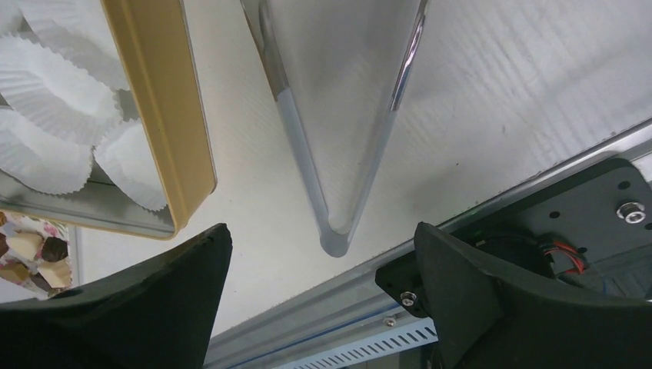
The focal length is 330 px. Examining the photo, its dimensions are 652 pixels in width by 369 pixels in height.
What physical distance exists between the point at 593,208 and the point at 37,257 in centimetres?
55.5

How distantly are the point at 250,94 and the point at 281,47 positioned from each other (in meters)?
0.04

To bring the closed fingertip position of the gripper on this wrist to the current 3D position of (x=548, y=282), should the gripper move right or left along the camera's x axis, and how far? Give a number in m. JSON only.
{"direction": "right", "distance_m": 0.054}

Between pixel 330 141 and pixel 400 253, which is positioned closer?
pixel 330 141

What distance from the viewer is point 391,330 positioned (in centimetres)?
34.3

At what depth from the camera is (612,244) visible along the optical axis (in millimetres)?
229

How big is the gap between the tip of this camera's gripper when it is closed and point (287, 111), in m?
0.10

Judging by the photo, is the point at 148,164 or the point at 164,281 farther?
the point at 148,164

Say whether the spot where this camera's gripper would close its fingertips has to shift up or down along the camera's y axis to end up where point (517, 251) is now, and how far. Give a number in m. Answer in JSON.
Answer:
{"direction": "down", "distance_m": 0.025}

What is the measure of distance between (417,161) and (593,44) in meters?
0.11

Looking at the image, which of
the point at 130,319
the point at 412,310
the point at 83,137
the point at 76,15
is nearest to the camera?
the point at 130,319

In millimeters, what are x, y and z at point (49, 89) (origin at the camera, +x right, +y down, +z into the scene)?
(-186, -66, 221)

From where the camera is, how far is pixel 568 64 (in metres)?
0.17

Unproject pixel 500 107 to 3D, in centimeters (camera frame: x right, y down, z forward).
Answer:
(10.0, -4.6, 19.0)

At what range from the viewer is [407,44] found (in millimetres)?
180

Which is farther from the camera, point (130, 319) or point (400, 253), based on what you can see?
point (400, 253)

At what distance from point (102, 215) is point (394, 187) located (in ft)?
0.73

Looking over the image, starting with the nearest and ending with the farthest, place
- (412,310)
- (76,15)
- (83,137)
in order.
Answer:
(76,15), (83,137), (412,310)

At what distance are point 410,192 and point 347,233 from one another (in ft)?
0.21

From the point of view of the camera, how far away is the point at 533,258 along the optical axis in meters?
0.22

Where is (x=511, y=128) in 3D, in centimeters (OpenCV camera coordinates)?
(11.0, -3.5, 19.6)

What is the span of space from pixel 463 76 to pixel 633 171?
11.9 cm

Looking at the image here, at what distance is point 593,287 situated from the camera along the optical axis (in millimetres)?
244

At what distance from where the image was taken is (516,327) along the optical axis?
0.229 feet

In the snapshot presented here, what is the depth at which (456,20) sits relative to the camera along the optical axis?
16.9cm

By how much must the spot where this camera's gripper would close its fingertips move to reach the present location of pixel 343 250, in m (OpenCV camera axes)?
(0.016, 0.036, 0.136)

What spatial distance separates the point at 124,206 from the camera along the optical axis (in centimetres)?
26.4
